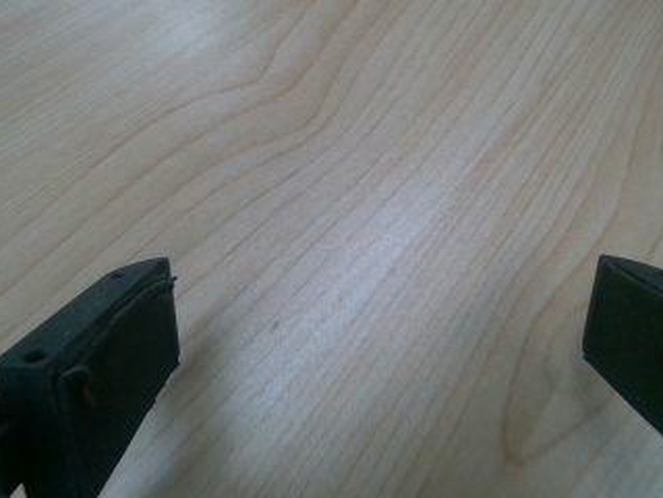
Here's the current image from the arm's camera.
Along the viewing direction, how far away is pixel (121, 370)? [cm]
About 7.0 centimetres
Give the depth of pixel (483, 434) relative to the camera. [cm]
About 9.8 centimetres
Distance, pixel (121, 370) to the table @ (390, 156)? [cm]
About 9.2 centimetres
Report the depth value at the table @ (390, 156). [cm]
About 13.2 centimetres
does pixel (516, 424) sit closer to the lens than pixel (98, 301) does
Write 1 for yes and 0 for no.
0
Where along the depth axis is pixel (235, 447), counting from the camera? [cm]
About 9.8 centimetres
depth of pixel (429, 198)
[cm]
About 12.5 centimetres
